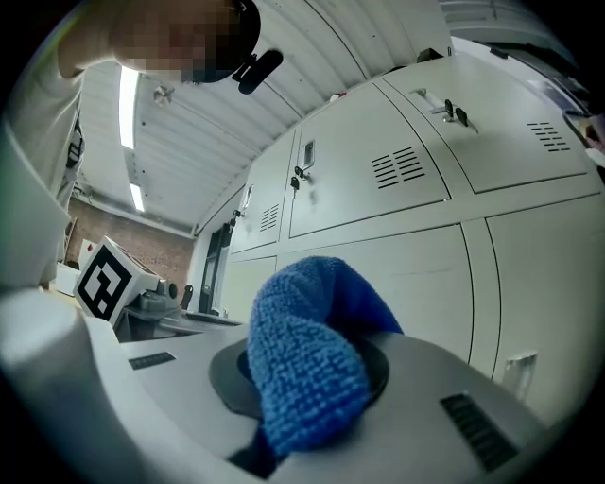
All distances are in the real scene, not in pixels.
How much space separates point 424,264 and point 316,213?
0.182m

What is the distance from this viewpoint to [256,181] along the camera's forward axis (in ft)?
1.652

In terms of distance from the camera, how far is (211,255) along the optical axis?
3.126 meters

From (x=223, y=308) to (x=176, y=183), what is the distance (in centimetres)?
298.0

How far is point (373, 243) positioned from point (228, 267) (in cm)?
45.0

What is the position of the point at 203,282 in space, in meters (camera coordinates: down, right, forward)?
(0.984, -2.430, 2.993)

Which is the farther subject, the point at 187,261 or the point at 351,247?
the point at 187,261

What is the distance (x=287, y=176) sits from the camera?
0.358 m

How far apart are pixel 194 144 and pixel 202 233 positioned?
2528mm

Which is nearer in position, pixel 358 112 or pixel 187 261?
pixel 358 112

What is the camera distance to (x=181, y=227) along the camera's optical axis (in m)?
3.357

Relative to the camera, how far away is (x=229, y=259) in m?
0.458

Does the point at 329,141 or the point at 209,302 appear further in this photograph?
the point at 209,302

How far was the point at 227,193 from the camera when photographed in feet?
7.522

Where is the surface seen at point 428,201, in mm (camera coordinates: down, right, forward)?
(-48, 149, 135)

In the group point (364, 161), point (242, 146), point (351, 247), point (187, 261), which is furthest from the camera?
point (187, 261)

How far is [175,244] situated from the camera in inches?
124.71

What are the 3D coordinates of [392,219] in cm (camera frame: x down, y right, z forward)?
(-2.8, 11.2, 16.1)

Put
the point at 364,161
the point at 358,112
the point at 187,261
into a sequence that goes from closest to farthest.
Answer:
1. the point at 364,161
2. the point at 358,112
3. the point at 187,261

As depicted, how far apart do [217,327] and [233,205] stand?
2.676 metres

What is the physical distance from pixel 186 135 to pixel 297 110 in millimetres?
1442

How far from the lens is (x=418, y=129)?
0.156 meters

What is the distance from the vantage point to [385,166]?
18.5 centimetres
